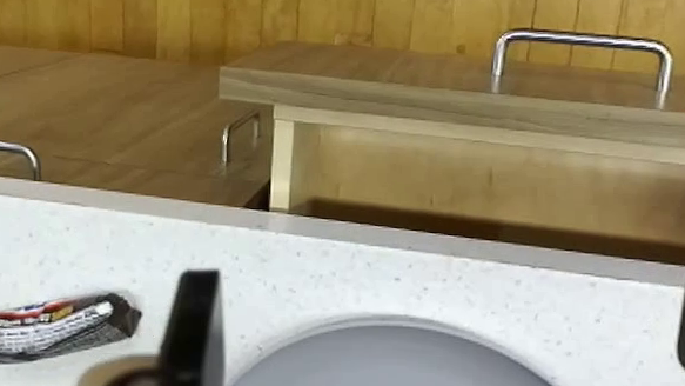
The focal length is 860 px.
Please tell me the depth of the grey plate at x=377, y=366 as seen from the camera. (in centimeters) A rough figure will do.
around 50 centimeters

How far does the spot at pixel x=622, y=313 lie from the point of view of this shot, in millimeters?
around 466 millimeters

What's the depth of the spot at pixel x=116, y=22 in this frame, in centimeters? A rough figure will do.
around 143 centimeters

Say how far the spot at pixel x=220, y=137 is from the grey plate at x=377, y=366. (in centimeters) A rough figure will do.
around 44 centimeters

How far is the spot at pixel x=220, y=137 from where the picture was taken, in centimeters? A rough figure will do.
around 88 centimeters

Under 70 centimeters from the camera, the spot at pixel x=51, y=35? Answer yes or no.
no

